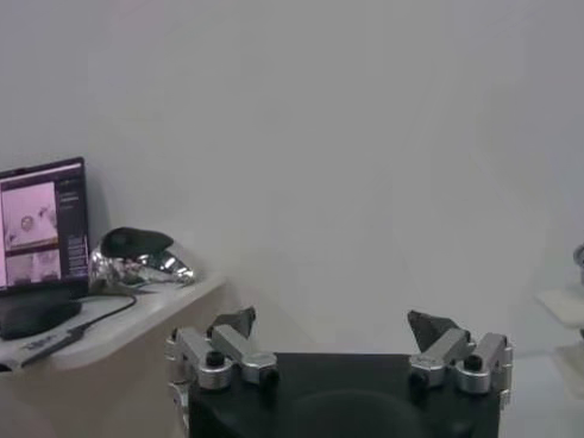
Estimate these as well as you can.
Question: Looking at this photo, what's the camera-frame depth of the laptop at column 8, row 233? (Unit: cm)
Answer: 82.7 cm.

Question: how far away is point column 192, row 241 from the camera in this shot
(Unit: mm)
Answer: 765 mm.

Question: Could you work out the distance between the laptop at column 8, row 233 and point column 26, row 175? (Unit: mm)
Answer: 124 mm.

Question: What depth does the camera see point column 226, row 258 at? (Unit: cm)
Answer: 74.9 cm.

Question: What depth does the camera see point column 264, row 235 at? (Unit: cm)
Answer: 72.7 cm.

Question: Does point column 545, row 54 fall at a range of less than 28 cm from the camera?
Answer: No.

